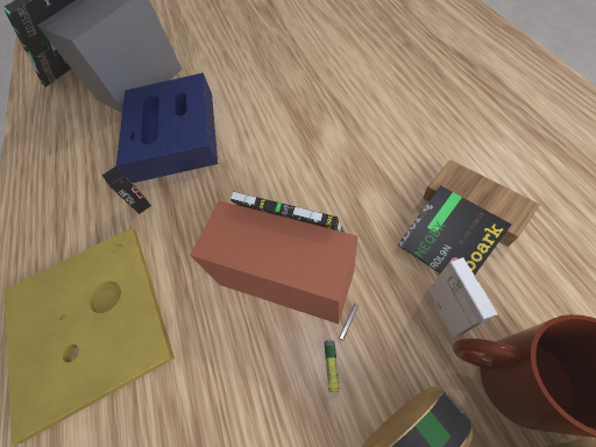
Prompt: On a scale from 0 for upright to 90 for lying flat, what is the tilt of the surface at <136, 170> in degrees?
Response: about 0°

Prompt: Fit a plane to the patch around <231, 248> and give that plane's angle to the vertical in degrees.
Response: about 90°

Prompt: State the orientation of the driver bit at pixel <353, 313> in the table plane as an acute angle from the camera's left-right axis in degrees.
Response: about 62°

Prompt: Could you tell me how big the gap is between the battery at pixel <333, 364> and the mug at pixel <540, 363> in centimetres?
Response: about 10.2 centimeters

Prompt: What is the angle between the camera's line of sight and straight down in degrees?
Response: about 30°

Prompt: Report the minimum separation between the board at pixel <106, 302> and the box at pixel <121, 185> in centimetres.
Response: about 2.5 centimeters

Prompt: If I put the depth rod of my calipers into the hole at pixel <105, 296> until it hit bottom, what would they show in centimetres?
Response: about 0.9 centimeters

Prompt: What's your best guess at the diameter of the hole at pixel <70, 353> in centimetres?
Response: about 1.7 centimeters

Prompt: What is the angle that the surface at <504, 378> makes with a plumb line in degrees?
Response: about 0°

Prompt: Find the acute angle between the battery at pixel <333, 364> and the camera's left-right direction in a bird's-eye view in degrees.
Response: about 87°

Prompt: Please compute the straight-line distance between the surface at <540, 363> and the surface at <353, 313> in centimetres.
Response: about 16.8 centimeters

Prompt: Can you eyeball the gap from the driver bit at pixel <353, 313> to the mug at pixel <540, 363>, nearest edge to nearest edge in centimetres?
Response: about 9.2 centimeters

